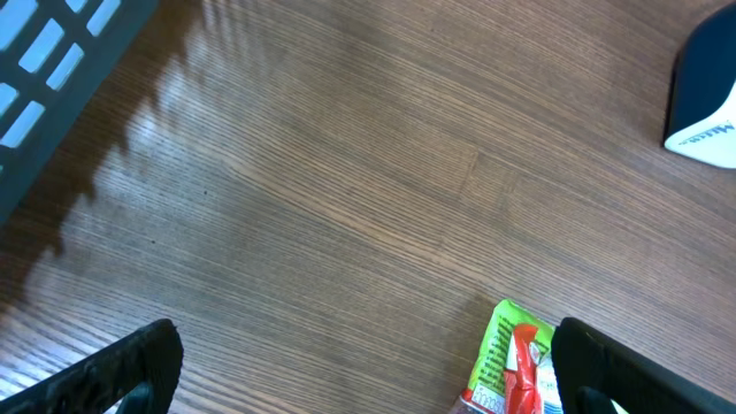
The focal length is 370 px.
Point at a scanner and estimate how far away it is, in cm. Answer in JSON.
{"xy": [707, 98], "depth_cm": 28.2}
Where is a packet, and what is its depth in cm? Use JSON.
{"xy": [514, 362], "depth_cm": 25.1}
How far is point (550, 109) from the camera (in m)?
0.307
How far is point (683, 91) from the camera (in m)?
0.309
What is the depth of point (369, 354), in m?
0.257
